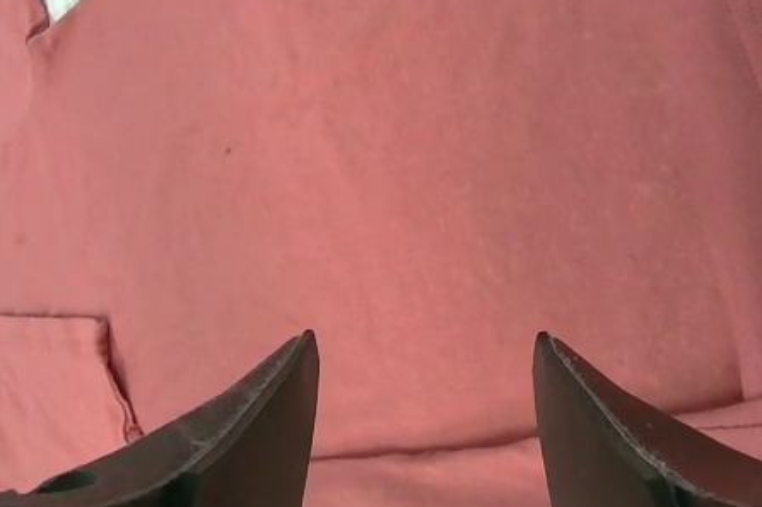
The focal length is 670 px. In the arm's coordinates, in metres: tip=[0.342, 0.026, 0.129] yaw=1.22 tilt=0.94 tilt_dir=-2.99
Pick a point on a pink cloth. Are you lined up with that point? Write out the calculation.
Pink cloth: pixel (433, 106)
Where the gripper would land, going straight down: (599, 295)
Offset right in the picture ≈ -0.070 m
Offset up in the picture ≈ 0.075 m
Picture right, in the arm's axes = (cos(yaw), sin(yaw)) = (cos(1.22), sin(1.22)) = (0.344, 0.939)
Picture up, in the arm's axes = (-sin(yaw), cos(yaw)) = (-0.939, 0.344)
Move = offset right · picture right + offset up · picture up = -0.070 · (0.344, 0.939) + 0.075 · (-0.939, 0.344) = (-0.095, -0.040) m
Goal = tip + move = (0.342, 0.026) + (-0.095, -0.040) = (0.247, -0.014) m
Distance to move = √((-0.095)² + (-0.040)²) = 0.103 m
Lined up (within 0.02 m)? 0.103 ≥ 0.02, so no
